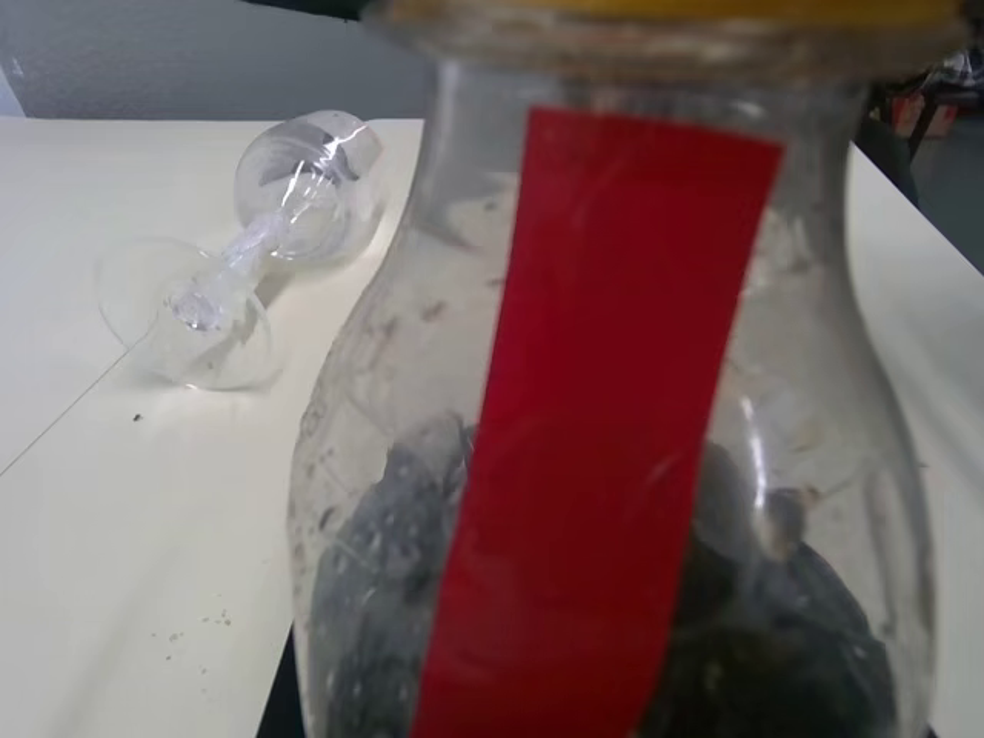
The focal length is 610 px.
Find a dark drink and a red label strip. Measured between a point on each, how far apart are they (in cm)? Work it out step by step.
Dark drink: pixel (769, 615), depth: about 7.6 cm
Red label strip: pixel (600, 415), depth: about 10.3 cm
Difference in the image plane: about 2.9 cm
Depth difference = 10.3 - 7.6 = 2.7 cm
Distance = sqrt(difference in the image plane^2 + depth difference^2) = sqrt(2.9^2 + 2.7^2) = 4.0 cm
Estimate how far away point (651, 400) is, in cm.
10.4
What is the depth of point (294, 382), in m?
0.267
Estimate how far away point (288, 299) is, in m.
0.321
